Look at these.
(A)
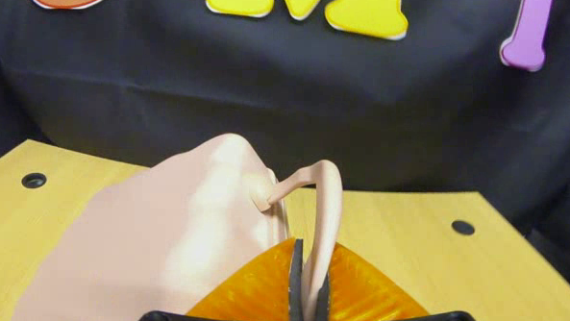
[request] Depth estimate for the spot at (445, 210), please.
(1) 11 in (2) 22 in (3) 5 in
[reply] 2
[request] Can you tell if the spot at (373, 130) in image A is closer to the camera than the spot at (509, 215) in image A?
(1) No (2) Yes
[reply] 2
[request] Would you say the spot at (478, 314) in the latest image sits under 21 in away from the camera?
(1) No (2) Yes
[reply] 2
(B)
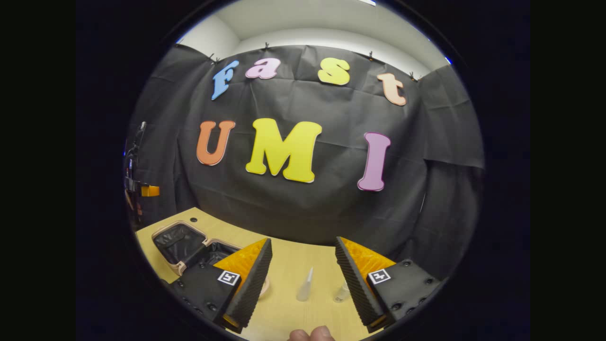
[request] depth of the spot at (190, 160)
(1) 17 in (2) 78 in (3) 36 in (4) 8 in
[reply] 3
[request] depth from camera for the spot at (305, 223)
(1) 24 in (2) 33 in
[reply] 2
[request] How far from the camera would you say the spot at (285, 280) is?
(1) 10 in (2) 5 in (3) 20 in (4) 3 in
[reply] 3
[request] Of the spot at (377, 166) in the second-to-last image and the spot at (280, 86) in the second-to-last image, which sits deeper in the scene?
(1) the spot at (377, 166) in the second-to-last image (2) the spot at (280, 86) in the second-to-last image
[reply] 1
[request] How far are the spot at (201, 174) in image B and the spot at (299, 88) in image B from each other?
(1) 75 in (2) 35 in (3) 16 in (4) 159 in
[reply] 2
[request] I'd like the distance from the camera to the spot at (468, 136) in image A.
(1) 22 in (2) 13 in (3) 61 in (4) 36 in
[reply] 1
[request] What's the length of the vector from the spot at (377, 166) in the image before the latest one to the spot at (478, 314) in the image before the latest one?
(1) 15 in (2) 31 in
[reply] 1
